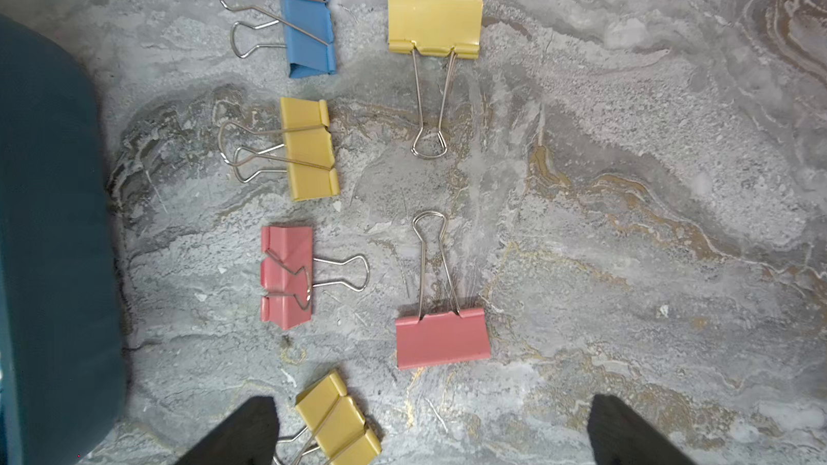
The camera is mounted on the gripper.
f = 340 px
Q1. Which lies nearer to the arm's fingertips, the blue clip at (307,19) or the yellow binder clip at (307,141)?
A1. Pretty sure it's the yellow binder clip.

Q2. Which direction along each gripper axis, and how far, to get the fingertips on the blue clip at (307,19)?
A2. Go 0.073 metres left, 0.094 metres up and 0.152 metres forward.

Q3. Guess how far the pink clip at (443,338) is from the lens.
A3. Approximately 0.191 metres.

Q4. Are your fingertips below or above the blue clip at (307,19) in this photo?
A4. In the photo, the fingertips are below the blue clip at (307,19).

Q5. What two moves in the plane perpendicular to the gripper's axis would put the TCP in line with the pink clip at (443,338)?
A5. Go 0.003 metres right and 0.053 metres down.

